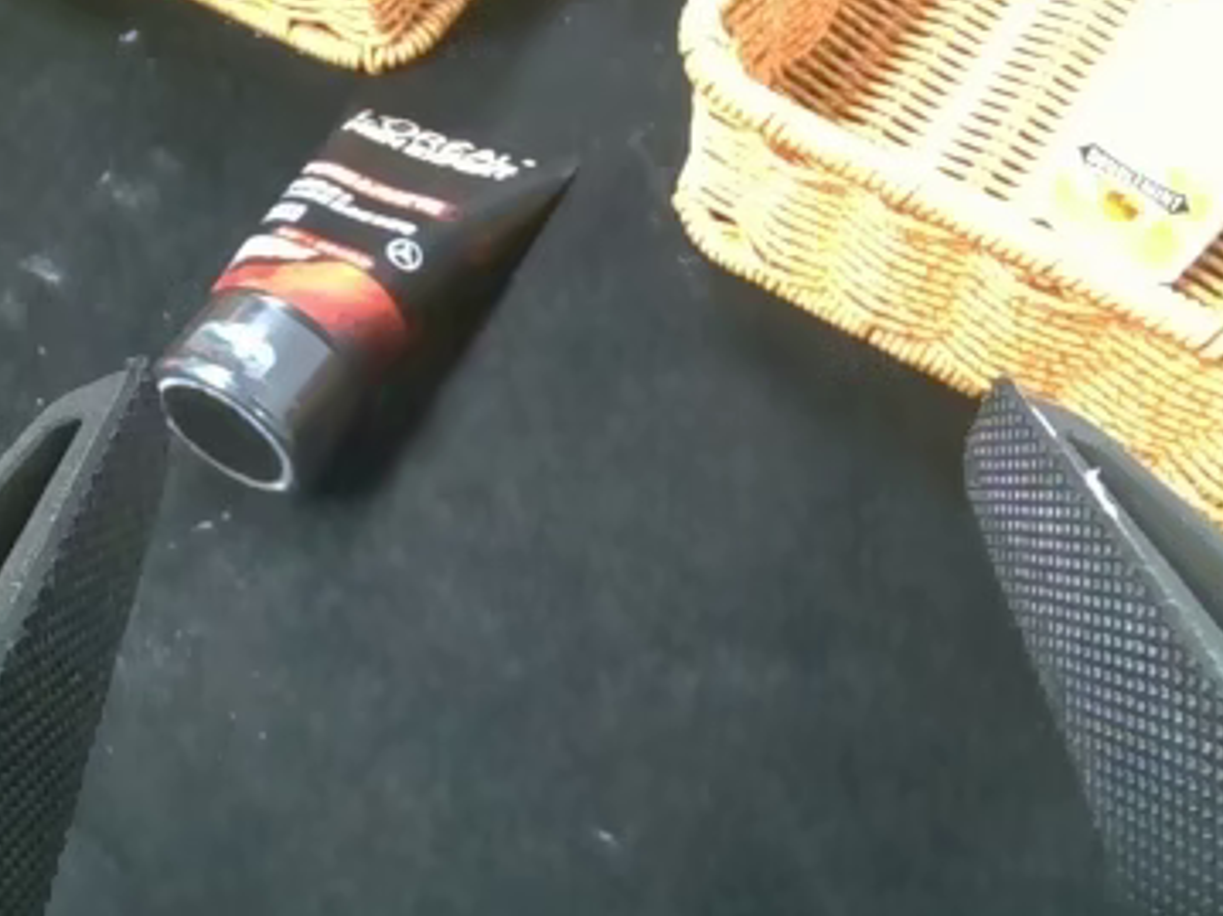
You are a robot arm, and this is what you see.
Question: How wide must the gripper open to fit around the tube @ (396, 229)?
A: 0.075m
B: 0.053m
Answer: B

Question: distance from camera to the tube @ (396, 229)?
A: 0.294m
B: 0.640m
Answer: A

